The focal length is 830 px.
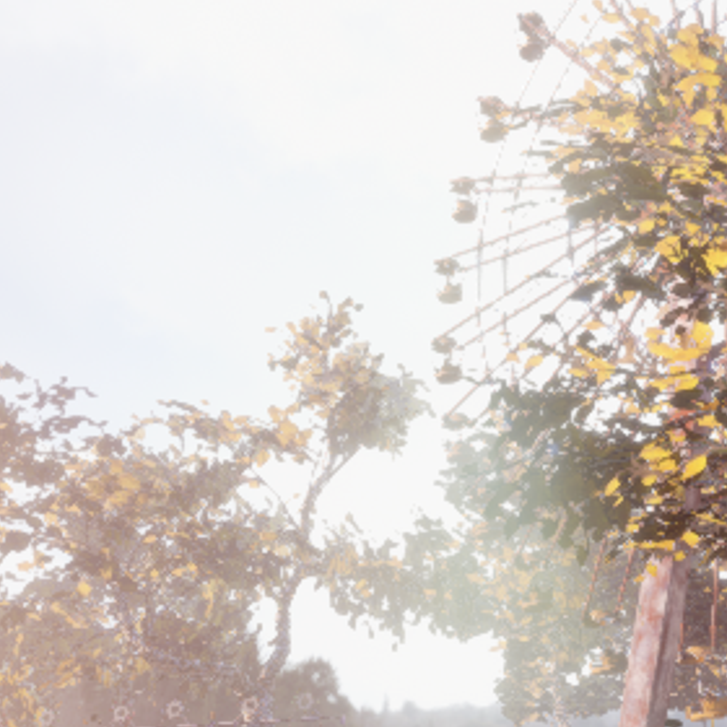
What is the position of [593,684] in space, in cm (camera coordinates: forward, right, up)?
(6597, 1909, -2630)

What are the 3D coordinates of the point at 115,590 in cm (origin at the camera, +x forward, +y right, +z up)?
(5292, -1499, -1416)

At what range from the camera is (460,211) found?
5385 centimetres

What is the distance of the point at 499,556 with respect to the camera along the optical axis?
67.4 m

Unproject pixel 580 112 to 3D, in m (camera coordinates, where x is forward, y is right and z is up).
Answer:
(19.93, 5.39, 6.08)

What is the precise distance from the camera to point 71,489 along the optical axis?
157ft

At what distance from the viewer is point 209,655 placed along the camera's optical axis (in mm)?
56457

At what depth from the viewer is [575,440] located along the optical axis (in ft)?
44.5

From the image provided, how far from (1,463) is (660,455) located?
4266cm

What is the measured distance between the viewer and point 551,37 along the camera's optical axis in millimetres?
48342

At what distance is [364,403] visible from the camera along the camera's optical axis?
207 ft

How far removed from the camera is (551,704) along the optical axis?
6676 centimetres

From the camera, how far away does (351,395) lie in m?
62.4
